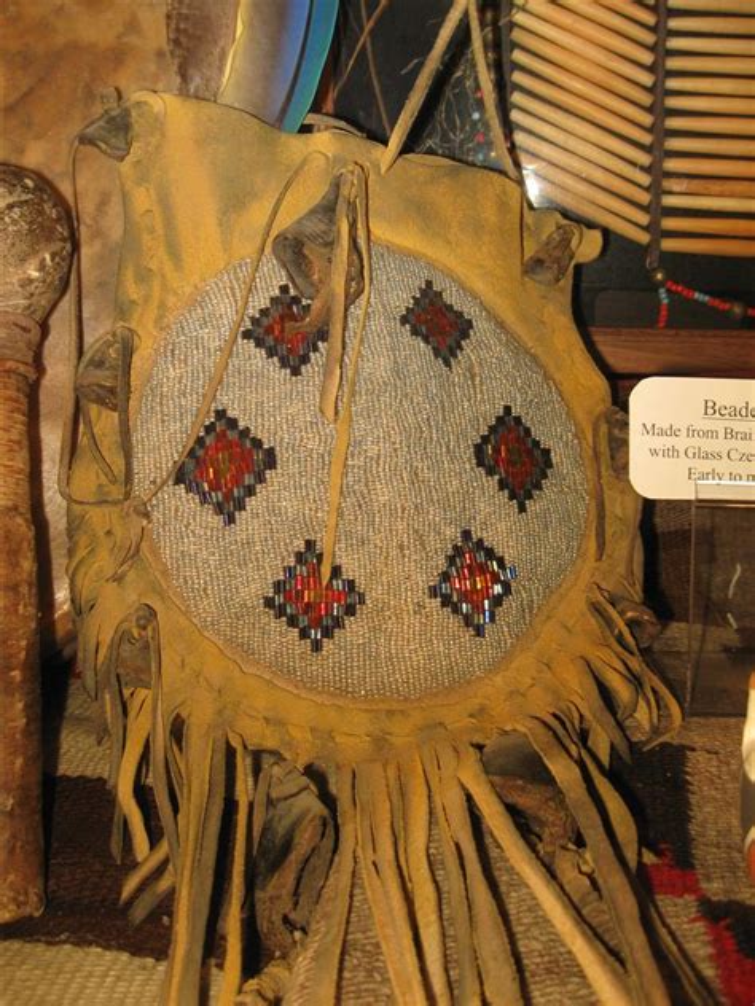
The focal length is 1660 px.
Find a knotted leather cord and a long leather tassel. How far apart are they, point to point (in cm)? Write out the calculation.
Knotted leather cord: at (336, 352), depth ≈ 66.3 cm
Long leather tassel: at (478, 893), depth ≈ 64.0 cm
Offset in the image plane ≈ 21.9 cm
Depth offset = 66.3 - 64.0 = 2.3 cm
Total distance = √(offset in the image plane² + depth offset²) = √(21.9² + 2.3²) = 22.0 cm
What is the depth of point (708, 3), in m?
0.862
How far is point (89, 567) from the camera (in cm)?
69.1
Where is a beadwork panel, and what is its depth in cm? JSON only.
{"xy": [405, 483], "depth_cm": 68.7}
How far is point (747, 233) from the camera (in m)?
0.894
